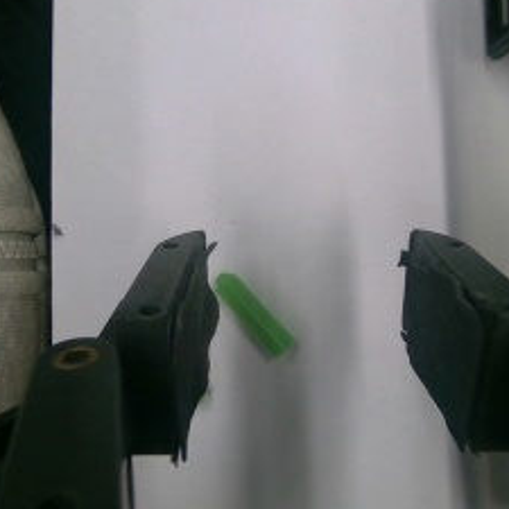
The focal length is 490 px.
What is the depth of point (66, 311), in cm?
13.4
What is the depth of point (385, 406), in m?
0.13
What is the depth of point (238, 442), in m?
0.13
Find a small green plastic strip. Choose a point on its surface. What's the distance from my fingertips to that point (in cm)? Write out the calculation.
Where the fingertips would meet: pixel (305, 266), depth ≈ 11.2 cm
Small green plastic strip: pixel (268, 333), depth ≈ 12.9 cm
Ahead = object depth − fingertip depth = 12.9 − 11.2 = 1.7 cm
Right of the fingertips ≈ -0.8 cm
Down from the fingertips ≈ 1.9 cm
Total distance = √(ahead² + right² + down²) = √(1.7² + (-0.8)² + 1.9²) = 2.7 cm
